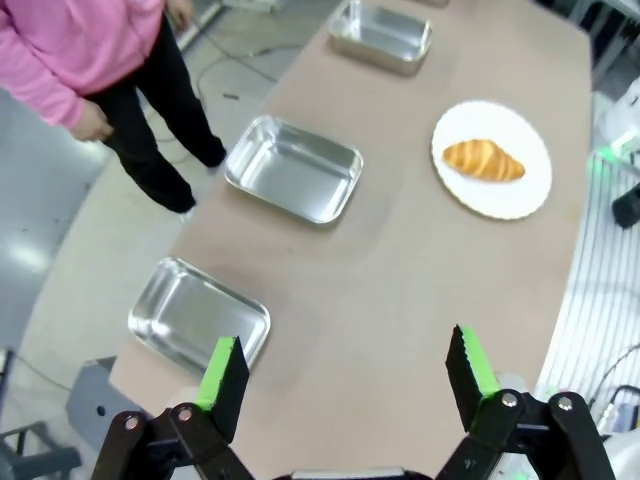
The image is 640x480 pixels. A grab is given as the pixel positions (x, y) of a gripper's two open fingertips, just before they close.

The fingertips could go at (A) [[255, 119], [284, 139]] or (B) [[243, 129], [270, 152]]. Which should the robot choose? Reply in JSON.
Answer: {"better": "B", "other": "slips"}

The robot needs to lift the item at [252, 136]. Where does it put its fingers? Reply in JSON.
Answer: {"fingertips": [[257, 217], [272, 191]]}

